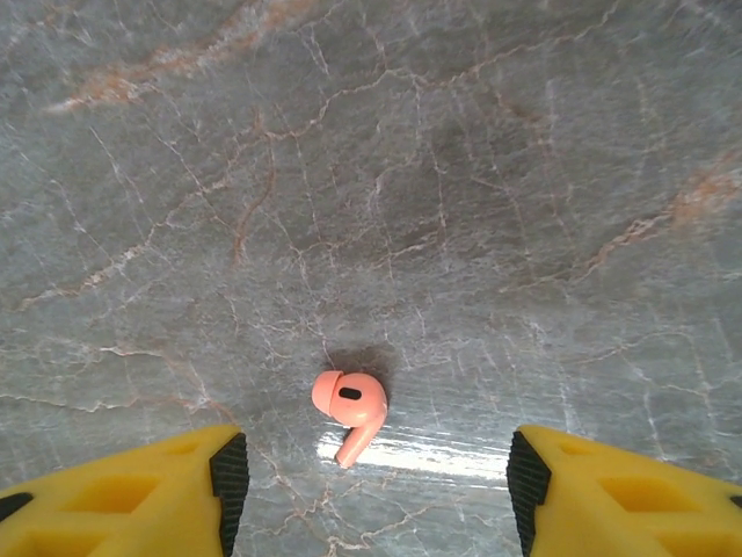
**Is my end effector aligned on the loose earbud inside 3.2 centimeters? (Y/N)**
Y.

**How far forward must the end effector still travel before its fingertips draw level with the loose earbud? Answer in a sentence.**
In the pointing direction, the distance still to close between the jaws and the loose earbud is 2.9 centimeters.

